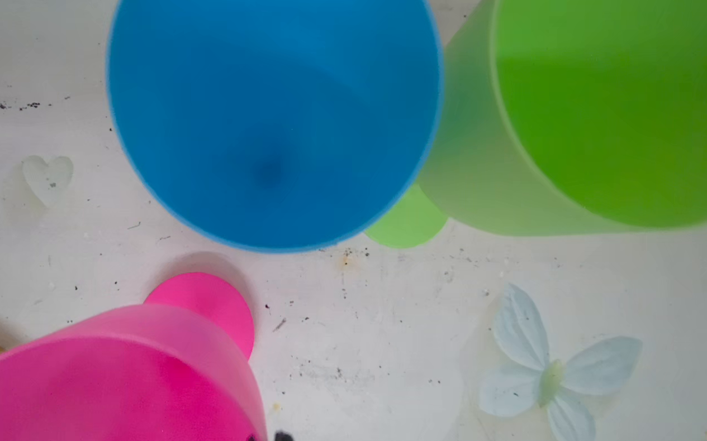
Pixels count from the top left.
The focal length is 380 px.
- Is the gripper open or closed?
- Can't tell, it's not clearly visible
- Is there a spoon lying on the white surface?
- No, there is no spoon in view.
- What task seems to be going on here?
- Handling or sorting colourful cups
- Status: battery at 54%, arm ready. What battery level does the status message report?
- 54%
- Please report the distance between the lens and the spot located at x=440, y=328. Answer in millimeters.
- The spot located at x=440, y=328 sits about 272 mm away.
